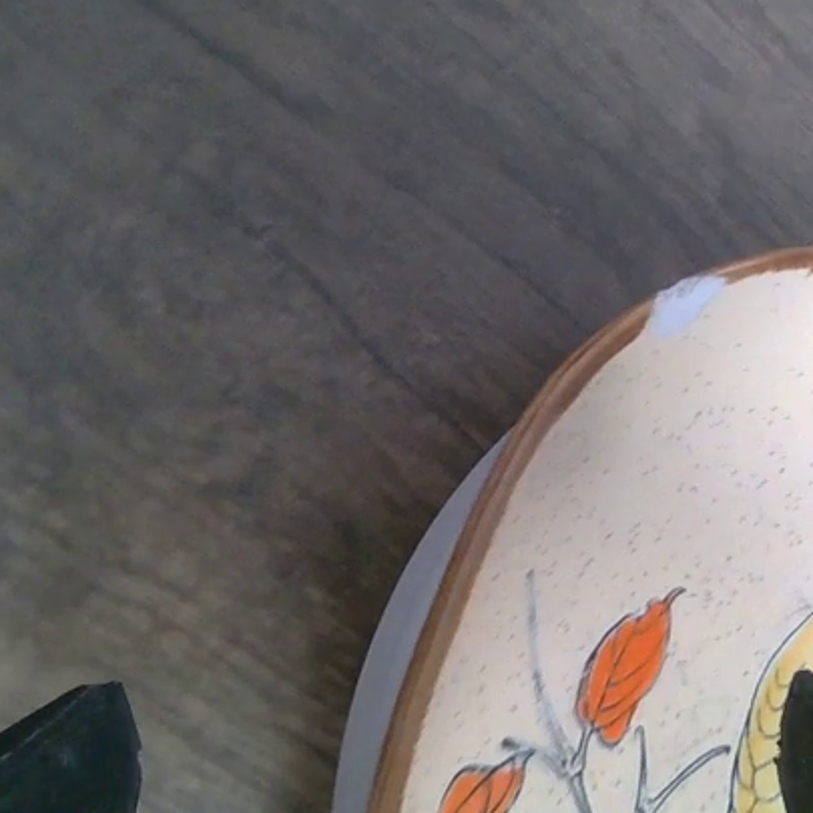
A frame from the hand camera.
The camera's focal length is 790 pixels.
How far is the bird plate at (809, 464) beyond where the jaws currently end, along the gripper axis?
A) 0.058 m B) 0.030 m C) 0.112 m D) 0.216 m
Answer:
A
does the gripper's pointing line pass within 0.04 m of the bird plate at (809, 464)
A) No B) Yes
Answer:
A
